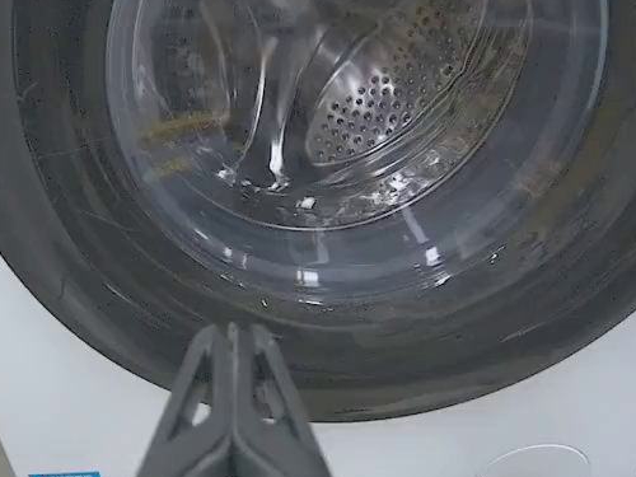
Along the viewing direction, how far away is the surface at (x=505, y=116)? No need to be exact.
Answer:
46 centimetres
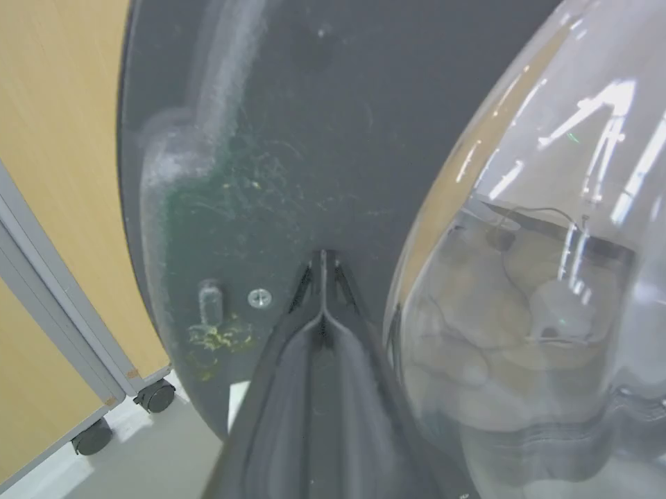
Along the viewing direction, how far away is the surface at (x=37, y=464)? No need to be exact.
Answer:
59 centimetres
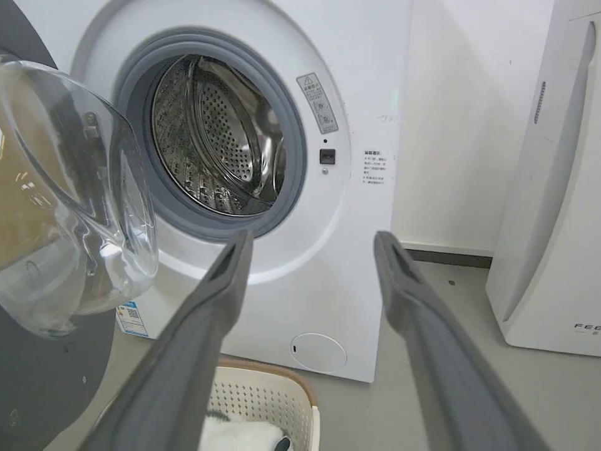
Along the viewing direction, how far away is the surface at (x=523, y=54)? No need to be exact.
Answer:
71 centimetres
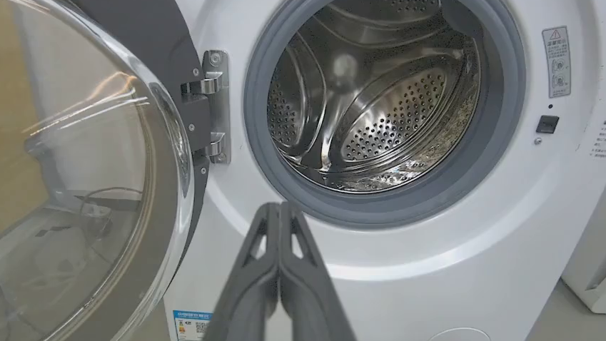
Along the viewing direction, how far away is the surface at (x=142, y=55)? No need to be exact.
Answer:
30 centimetres
